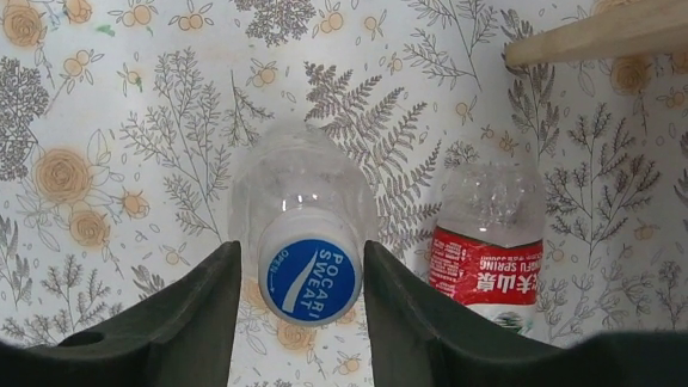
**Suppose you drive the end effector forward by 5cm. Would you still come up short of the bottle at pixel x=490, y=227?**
Yep

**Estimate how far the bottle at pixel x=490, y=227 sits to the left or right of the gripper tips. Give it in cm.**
11.8cm to the right

